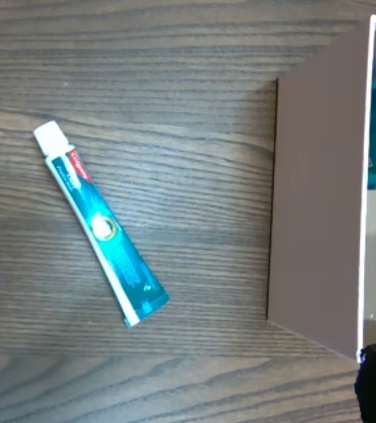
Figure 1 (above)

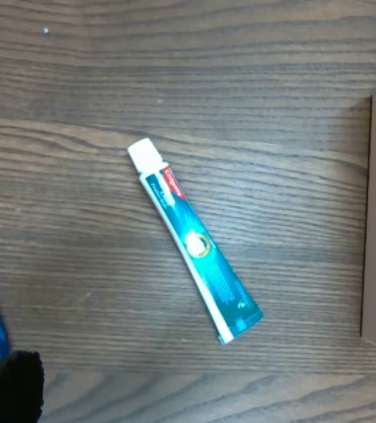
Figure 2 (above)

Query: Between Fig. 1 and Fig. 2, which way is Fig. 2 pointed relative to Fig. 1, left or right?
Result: Left
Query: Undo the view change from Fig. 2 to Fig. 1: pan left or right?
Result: Left
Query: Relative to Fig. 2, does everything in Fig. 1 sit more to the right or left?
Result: Left
